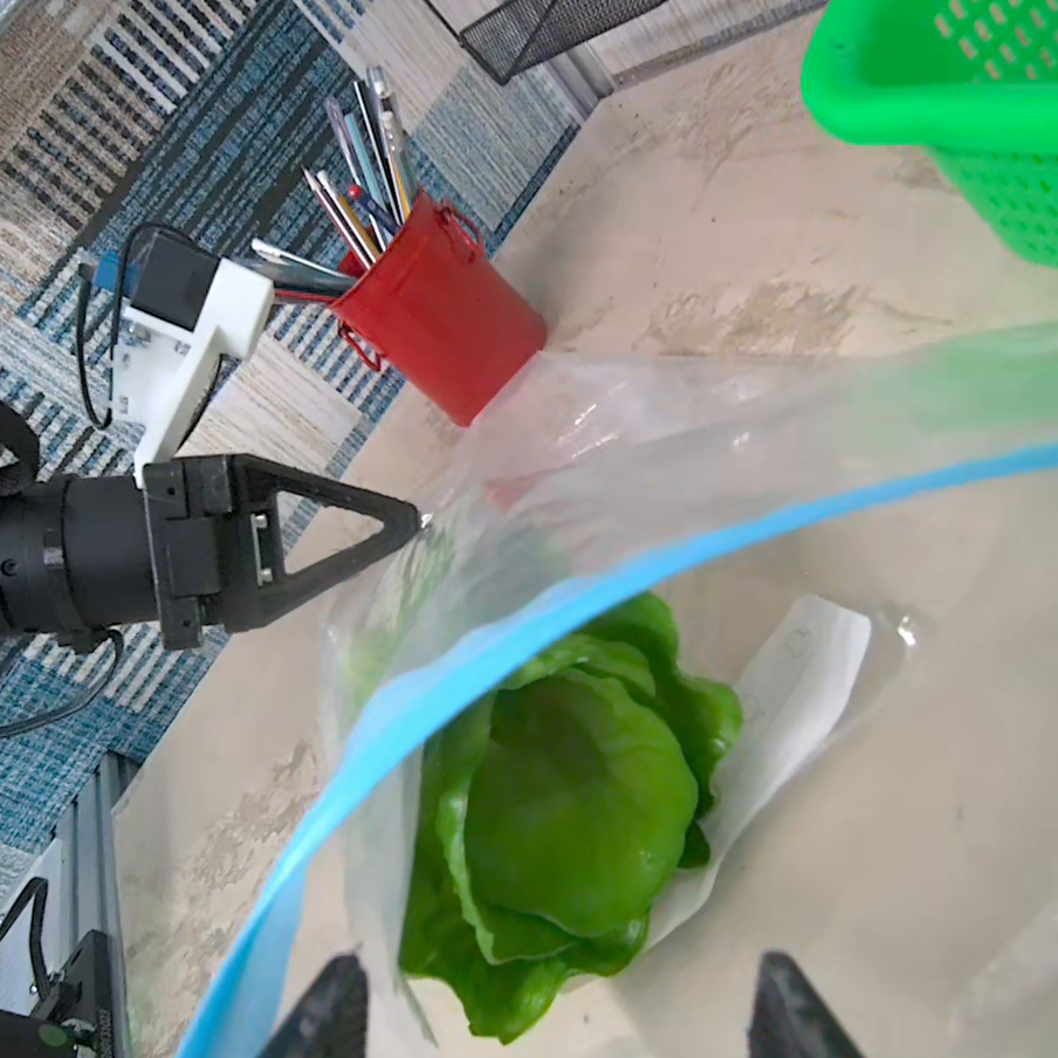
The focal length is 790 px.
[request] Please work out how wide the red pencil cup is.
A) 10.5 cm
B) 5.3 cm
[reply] A) 10.5 cm
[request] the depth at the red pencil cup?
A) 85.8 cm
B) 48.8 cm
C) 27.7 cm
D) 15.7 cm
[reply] B) 48.8 cm
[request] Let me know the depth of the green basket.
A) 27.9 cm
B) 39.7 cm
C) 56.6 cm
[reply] A) 27.9 cm
